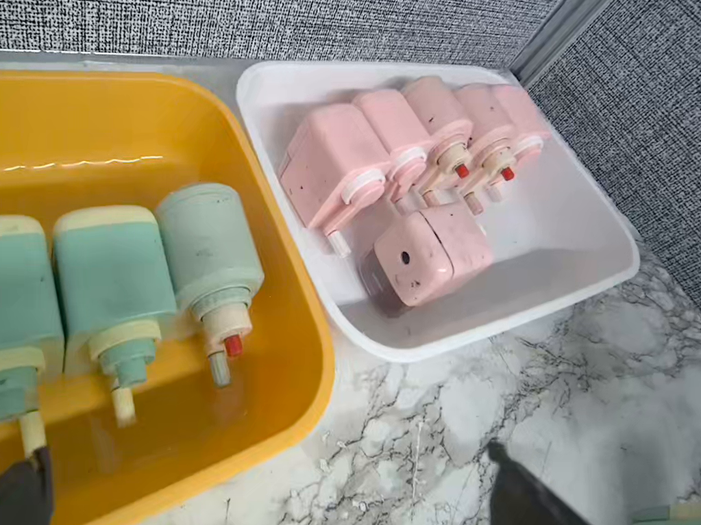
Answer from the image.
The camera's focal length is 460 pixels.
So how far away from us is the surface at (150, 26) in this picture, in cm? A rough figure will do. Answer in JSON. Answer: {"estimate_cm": 41}
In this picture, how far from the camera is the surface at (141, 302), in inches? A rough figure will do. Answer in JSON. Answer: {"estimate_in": 8}
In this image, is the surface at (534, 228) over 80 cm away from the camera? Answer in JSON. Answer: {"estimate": false}
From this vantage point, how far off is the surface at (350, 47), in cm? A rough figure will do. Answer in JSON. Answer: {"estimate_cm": 57}
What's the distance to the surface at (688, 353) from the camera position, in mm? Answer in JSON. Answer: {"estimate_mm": 568}
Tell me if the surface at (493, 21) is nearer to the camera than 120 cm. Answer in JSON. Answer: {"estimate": true}
